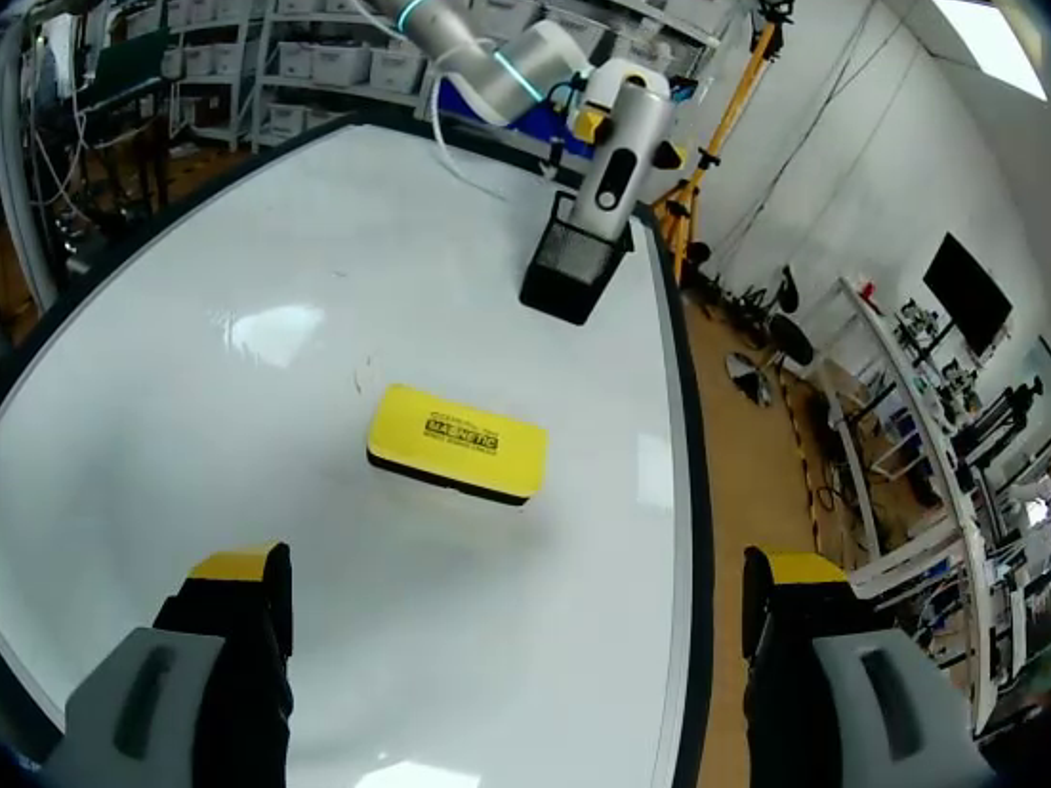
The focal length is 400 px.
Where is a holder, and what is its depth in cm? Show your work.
Location: (573, 264)
Edges: (538, 245), (613, 274)
Apparent size = sqrt((613 - 538)^2 + (274 - 245)^2) = 80 px
Physical size: about 7.2 cm
Depth = focal length * physical size / apparent size = 400 * 7.2 / 80 = 36.0 cm
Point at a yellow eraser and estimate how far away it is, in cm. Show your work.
Location: (433, 439)
Edges: (375, 421), (542, 472)
Apparent size = sqrt((542 - 375)^2 + (472 - 421)^2) = 175 px
Physical size: about 10.7 cm
Depth = focal length * physical size / apparent size = 400 * 10.7 / 175 = 24.5 cm
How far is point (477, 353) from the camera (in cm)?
32.6
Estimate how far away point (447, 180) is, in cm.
52.9
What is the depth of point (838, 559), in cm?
131.9
